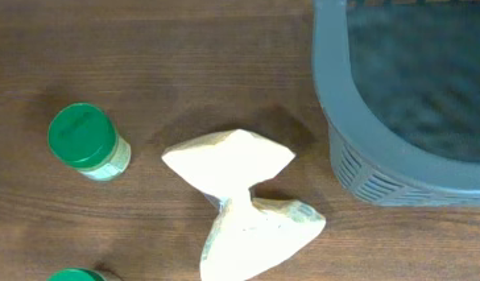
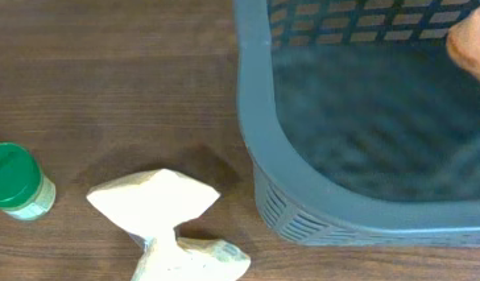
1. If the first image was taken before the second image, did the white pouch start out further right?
Yes
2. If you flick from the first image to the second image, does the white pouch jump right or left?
Left
